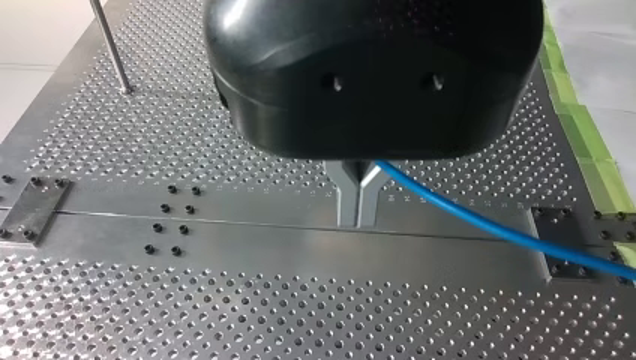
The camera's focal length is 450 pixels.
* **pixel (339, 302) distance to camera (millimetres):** 481
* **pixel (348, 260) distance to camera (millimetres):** 515
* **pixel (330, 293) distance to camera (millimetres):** 487
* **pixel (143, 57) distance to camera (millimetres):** 762
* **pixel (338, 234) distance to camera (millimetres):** 537
